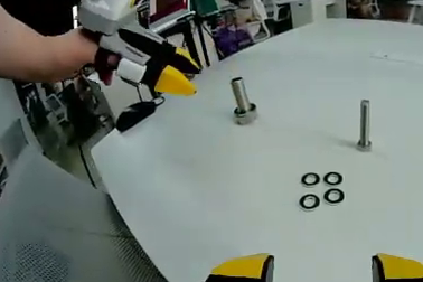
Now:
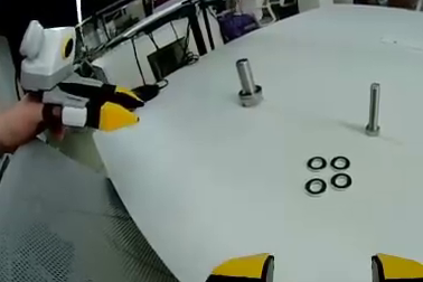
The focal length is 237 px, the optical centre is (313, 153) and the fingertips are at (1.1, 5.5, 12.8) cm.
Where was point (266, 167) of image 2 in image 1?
[261, 183]
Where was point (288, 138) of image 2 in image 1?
[282, 154]
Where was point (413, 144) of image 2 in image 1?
[404, 158]
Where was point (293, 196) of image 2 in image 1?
[287, 211]
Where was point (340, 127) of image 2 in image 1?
[332, 142]
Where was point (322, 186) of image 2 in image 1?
[315, 201]
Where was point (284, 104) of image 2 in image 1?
[278, 121]
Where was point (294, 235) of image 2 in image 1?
[290, 247]
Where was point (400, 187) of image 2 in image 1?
[391, 199]
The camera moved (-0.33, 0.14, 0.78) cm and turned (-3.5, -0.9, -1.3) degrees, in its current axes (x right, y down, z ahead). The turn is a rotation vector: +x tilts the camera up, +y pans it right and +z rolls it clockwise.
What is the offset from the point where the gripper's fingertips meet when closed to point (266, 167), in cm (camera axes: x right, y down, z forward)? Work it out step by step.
In image 1: (261, 183)
Lens distortion: small
Corrected for the turn = (261, 183) rotated by (3.5, 0.9, 1.3) degrees = (265, 167)
Parallax in x = 265 - 266 = -1 px, too small to triangulate
Depth ≈ 24.1 cm
Right of the camera = (x - centre x) · depth / focal length = (266 - 313) · 24.1 / 237 = -4.8 cm
Down from the camera = (y - centre y) · depth / focal length = (167 - 153) · 24.1 / 237 = 1.4 cm
From the fingertips = (right, down, depth) - fingertips = (-4.8, 1.4, 24.1) - (1.1, 5.5, 12.8) = (-5.9, -4.1, 11.3) cm
Would the fingertips close on that exact spot? no
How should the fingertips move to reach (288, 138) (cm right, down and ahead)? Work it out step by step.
In image 1: (282, 154)
Lens distortion: small
Corrected for the turn = (282, 154) rotated by (3.5, 0.9, 1.3) degrees = (286, 139)
Parallax in x = 286 - 288 = -2 px, too small to triangulate
Depth ≈ 27.1 cm
Right of the camera = (x - centre x) · depth / focal length = (288 - 313) · 27.1 / 237 = -2.9 cm
Down from the camera = (y - centre y) · depth / focal length = (138 - 153) · 27.1 / 237 = -1.7 cm
From the fingertips = (right, down, depth) - fingertips = (-2.9, -1.7, 27.1) - (1.1, 5.5, 12.8) = (-4.0, -7.2, 14.3) cm
Would the fingertips close on that exact spot? no
